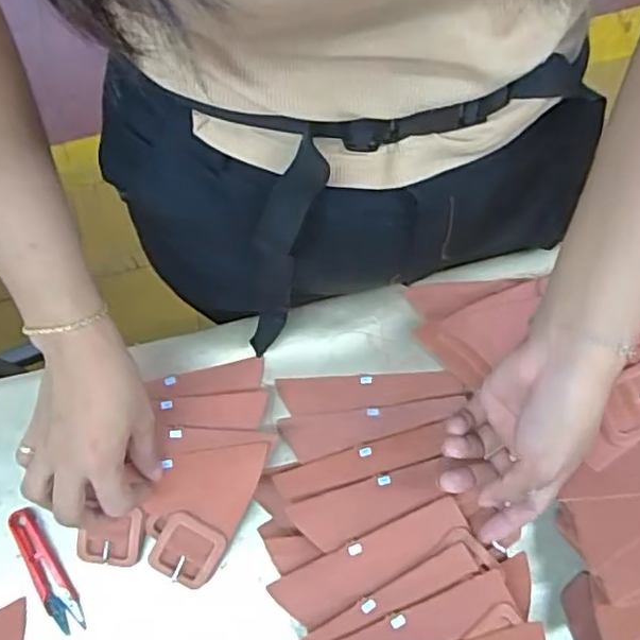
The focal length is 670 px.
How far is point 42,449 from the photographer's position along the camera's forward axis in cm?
44.3

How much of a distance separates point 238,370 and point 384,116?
0.27 m

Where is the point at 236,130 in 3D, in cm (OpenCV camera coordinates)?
(-4.4, -9.7, 36.0)

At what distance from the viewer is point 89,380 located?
1.381 feet

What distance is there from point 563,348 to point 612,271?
48 mm

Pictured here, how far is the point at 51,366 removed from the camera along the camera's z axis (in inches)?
16.89

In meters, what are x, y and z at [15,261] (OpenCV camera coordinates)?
(-0.176, -0.031, 0.392)

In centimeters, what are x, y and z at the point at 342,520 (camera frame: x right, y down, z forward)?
(1.6, 14.3, 45.8)

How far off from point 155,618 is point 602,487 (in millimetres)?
343

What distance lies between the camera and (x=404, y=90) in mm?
314

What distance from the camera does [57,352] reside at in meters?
0.42

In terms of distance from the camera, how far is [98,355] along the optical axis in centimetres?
42.3

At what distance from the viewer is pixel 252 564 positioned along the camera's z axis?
497 mm

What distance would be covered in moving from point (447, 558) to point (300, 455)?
0.14m

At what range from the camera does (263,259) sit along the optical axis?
0.41 m

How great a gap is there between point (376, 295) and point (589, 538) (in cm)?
24.3

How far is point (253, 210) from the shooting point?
14.79 inches
